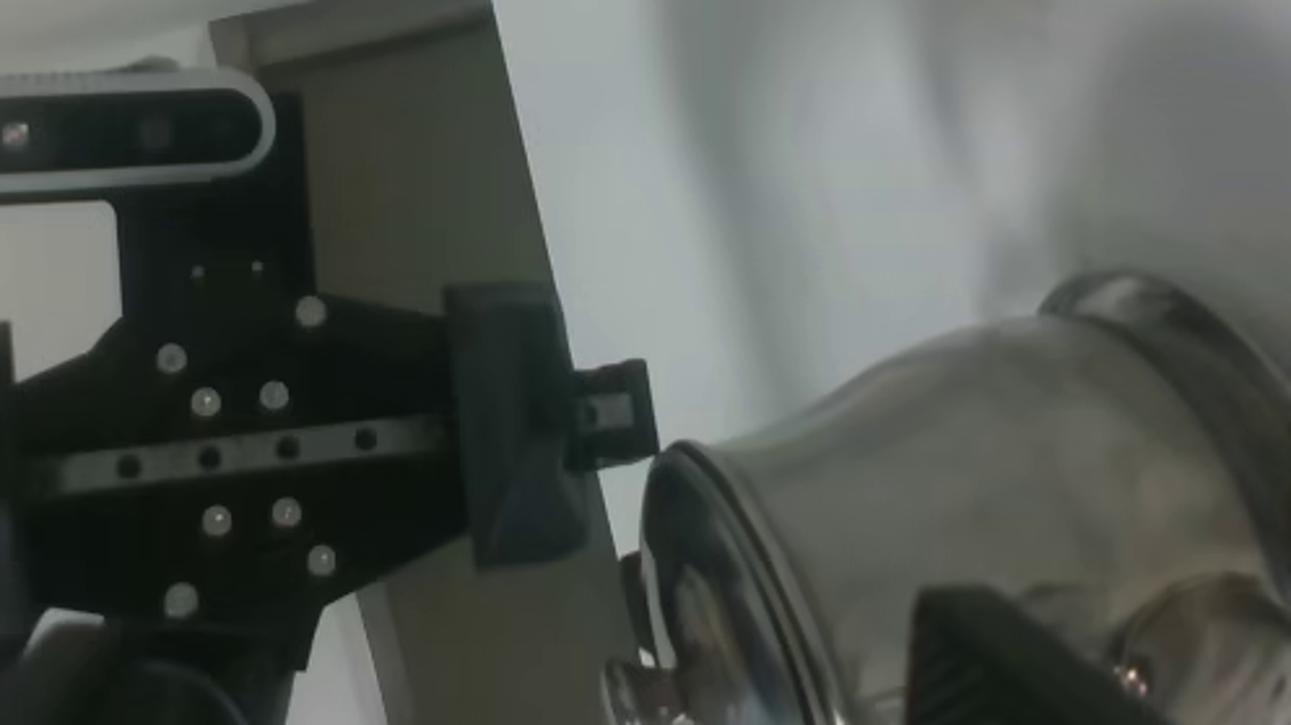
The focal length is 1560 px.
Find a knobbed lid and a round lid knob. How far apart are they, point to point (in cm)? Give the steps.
Knobbed lid: at (746, 679), depth ≈ 23.4 cm
Round lid knob: at (642, 697), depth ≈ 24.9 cm
Gap in the image plane ≈ 1.5 cm
Depth gap = 24.9 - 23.4 = 1.5 cm
Total distance = √(gap in the image plane² + depth gap²) = √(1.5² + 1.5²) = 2.1 cm
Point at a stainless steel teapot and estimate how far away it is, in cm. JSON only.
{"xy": [1079, 458], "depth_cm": 24.0}
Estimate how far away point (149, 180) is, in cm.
24.3
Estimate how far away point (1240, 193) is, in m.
0.246
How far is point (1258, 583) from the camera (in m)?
0.229
